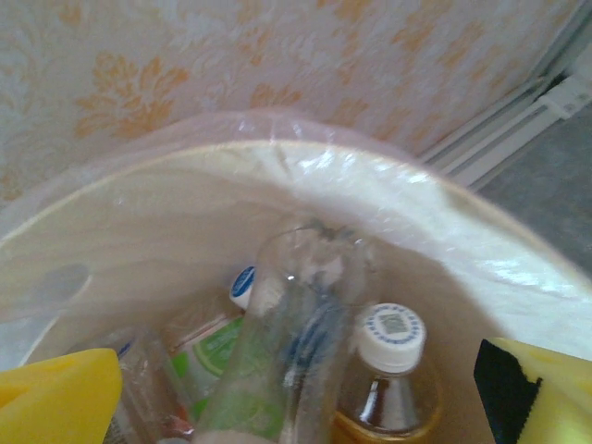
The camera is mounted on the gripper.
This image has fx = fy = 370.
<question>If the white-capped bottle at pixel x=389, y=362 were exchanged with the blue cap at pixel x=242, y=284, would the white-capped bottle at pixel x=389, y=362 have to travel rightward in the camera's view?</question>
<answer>no</answer>
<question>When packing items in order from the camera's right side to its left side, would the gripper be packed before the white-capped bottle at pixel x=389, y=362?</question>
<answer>no</answer>
